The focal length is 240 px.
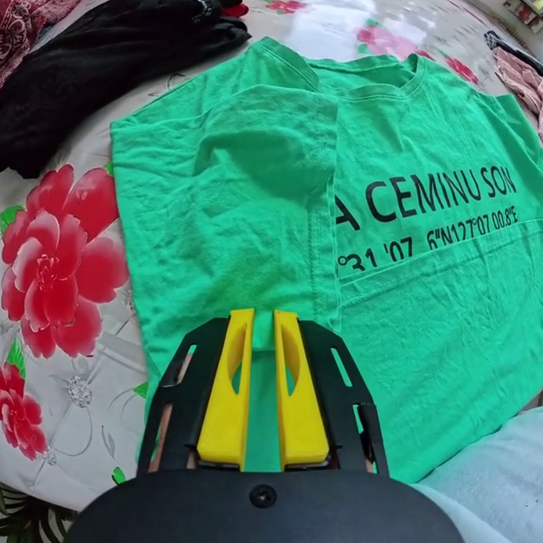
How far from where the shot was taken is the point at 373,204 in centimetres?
21.5

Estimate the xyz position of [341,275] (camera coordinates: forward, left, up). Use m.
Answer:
(0.206, -0.061, -0.002)

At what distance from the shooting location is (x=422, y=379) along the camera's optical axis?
0.629 feet

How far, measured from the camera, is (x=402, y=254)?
0.213 meters

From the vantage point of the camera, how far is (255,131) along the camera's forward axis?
0.624 ft

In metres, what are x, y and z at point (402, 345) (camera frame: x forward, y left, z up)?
(0.198, -0.125, -0.066)

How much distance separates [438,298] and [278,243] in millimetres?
171

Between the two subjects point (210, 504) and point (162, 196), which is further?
point (162, 196)

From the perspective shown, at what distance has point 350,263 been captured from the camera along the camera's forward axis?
0.208m

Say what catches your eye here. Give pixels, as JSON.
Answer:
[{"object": "flowered bed", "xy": [55, 255]}]

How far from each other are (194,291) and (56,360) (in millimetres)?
184

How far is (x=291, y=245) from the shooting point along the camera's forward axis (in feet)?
0.658

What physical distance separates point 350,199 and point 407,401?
20.3 centimetres

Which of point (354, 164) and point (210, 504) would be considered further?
point (354, 164)

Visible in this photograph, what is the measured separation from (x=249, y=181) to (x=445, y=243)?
21.1cm

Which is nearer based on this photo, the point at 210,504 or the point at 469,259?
the point at 210,504

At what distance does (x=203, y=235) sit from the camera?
0.637ft

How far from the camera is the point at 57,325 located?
185 millimetres
